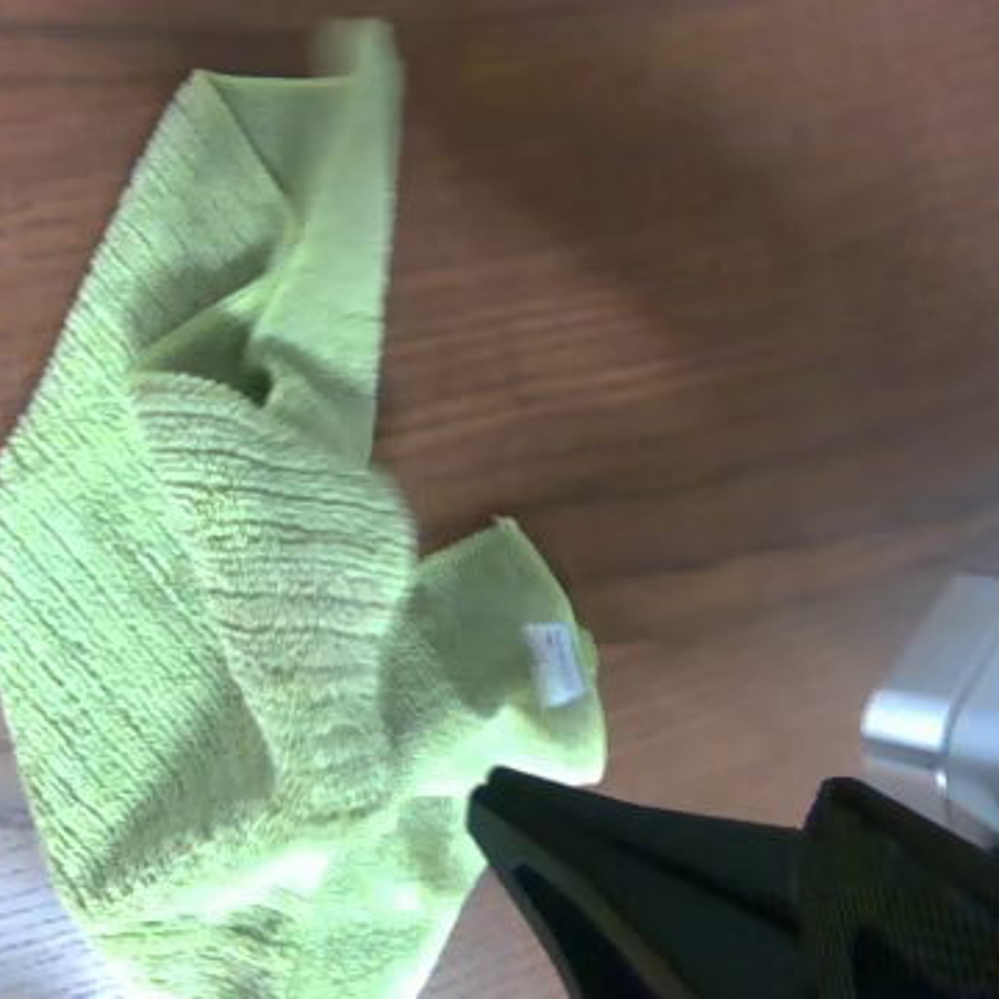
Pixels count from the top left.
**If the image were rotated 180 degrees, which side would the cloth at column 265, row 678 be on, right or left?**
right

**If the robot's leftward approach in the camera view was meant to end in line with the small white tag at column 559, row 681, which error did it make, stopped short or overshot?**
overshot

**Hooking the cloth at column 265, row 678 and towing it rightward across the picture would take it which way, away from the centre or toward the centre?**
toward the centre

